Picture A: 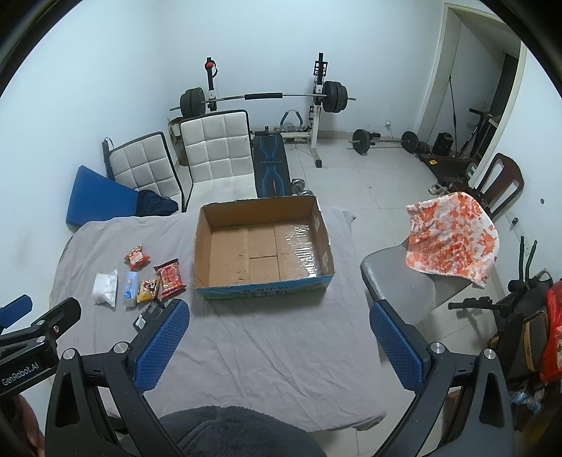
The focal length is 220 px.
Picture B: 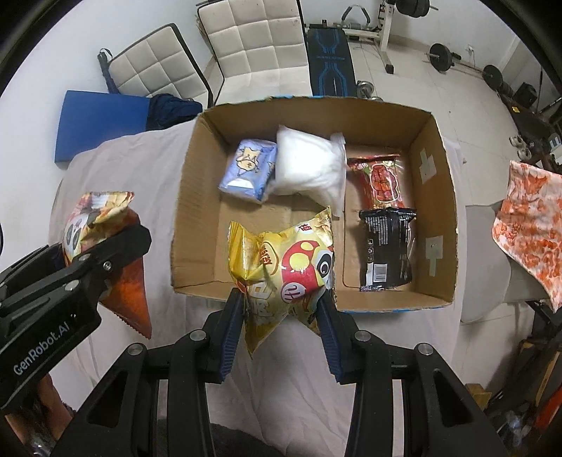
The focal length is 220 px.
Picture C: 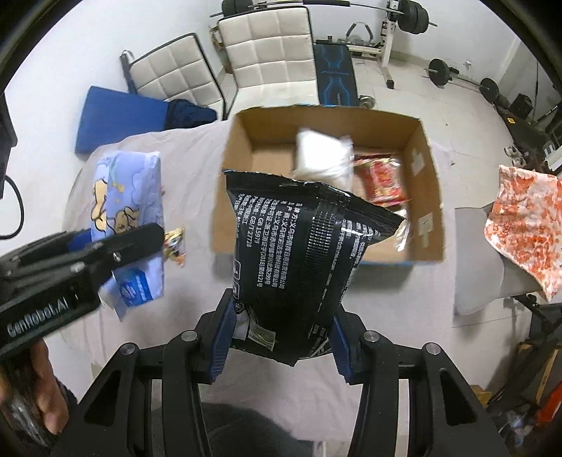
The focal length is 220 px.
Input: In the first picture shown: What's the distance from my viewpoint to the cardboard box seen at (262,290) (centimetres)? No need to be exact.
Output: 51
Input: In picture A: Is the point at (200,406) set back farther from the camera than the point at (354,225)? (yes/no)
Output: no
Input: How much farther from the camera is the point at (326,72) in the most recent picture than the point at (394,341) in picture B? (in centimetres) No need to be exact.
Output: 89
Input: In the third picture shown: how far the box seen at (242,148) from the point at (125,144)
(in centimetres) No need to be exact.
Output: 47
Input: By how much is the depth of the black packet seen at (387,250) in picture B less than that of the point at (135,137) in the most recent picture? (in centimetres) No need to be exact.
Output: 26
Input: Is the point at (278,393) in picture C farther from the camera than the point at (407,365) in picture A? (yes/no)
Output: yes
